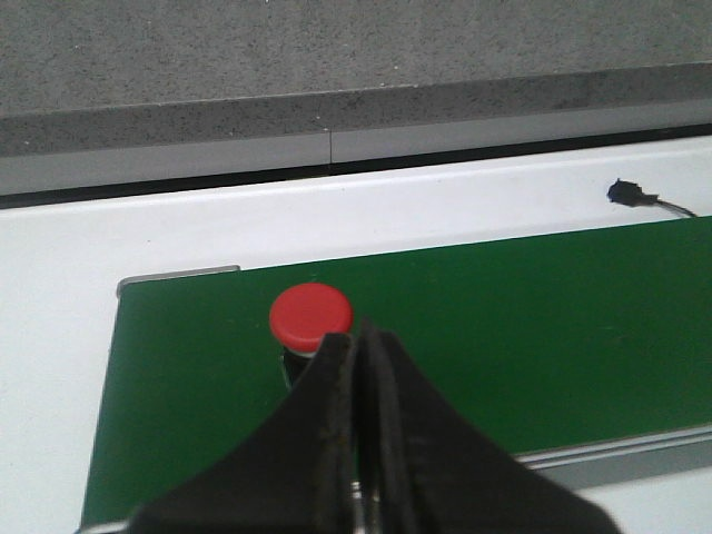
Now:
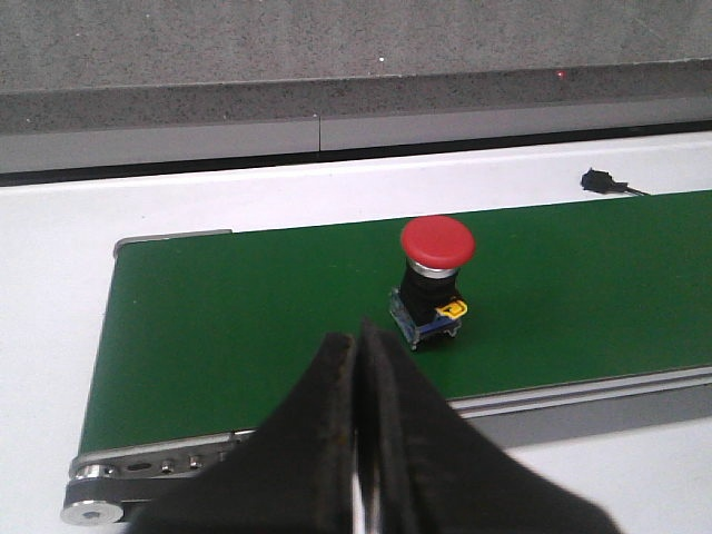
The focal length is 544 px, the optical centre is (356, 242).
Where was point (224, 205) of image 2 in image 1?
[232, 225]
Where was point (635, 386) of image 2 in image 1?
[673, 446]
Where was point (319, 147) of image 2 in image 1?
[331, 159]
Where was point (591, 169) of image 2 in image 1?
[618, 180]
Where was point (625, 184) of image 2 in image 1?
[655, 196]
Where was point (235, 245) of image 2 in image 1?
[241, 285]
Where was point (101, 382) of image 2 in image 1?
[103, 446]
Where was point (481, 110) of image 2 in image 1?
[502, 117]
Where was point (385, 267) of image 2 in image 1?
[401, 308]
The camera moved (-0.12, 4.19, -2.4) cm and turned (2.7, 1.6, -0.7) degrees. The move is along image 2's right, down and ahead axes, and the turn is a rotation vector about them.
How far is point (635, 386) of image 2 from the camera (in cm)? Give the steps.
In image 1: (673, 446)
Lens distortion: small
With the camera's turn undone = (673, 446) rotated by (-2.7, -1.6, 0.7) degrees = (656, 476)
Shift in y = 476 - 386 = 90 px
Pixels from centre = 476 - 242 = 234 px
Depth = (focal length * move down - pixels from centre * move ahead) / shift = (544 * 4.19 - 234 * (-2.4)) / 90 = (2279.36 - (-561.6)) / 90 = 2840.96 / 90 = 31.6 cm
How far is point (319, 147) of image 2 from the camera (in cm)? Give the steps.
In image 1: (331, 159)
Lens distortion: small
With the camera's turn undone = (331, 159) rotated by (-2.7, -1.6, 0.7) degrees = (317, 185)
Shift in y = 185 - 147 = 38 px
Pixels from centre = 185 - 242 = -57 px
Depth = (focal length * move down - pixels from centre * move ahead) / shift = (544 * 4.19 - (-57) * (-2.4)) / 38 = (2279.36 - 136.8) / 38 = 2142.56 / 38 = 56.4 cm
